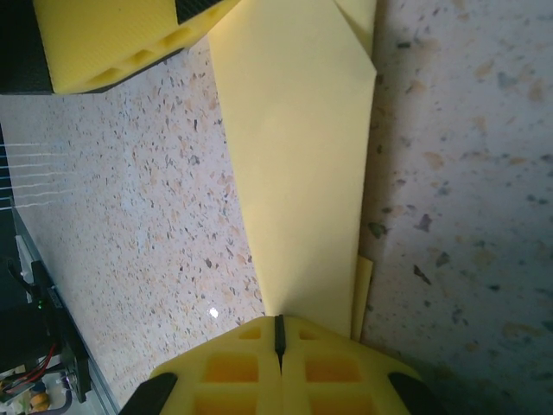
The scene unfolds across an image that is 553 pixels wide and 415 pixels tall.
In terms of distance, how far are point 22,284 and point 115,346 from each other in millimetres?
301

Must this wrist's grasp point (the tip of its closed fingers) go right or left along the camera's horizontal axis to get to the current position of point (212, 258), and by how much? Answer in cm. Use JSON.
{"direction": "left", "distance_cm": 2.4}

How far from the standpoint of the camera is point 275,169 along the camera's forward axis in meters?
0.084

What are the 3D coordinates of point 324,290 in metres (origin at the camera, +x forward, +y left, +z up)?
(0.080, -0.011, -0.019)

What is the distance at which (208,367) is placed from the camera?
6.7 cm

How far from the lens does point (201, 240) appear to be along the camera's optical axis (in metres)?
0.123

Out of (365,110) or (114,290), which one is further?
(114,290)

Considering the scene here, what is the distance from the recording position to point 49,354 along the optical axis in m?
0.355

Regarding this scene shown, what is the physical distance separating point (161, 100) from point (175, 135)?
1.6 centimetres

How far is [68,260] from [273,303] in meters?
0.288

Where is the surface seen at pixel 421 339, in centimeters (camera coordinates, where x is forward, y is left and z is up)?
(6.6, -2.8, -2.5)

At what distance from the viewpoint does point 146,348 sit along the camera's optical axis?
0.627 feet

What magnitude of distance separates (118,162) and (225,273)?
95 millimetres

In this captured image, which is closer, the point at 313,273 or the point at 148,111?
the point at 313,273

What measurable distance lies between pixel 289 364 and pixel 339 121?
4.9 cm

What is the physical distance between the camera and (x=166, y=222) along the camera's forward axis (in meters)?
0.142

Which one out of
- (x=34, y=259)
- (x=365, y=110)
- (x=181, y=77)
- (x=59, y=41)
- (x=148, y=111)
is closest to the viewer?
(x=365, y=110)

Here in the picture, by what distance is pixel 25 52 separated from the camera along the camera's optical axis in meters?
0.086

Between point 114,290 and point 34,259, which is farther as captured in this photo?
point 34,259

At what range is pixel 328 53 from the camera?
6.7 cm

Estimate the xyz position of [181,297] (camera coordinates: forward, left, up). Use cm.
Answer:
(14.3, 4.1, -3.7)

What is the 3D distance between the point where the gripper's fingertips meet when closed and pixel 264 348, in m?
0.022

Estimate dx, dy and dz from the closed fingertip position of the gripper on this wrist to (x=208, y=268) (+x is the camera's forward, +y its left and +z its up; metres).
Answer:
(0.029, 0.026, 0.014)

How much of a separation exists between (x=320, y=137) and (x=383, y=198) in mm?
18

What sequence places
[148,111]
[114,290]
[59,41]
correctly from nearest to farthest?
[59,41]
[148,111]
[114,290]

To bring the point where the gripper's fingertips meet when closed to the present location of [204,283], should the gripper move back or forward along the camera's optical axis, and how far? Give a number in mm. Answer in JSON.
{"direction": "forward", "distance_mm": 34}

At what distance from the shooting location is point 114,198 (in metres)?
0.185
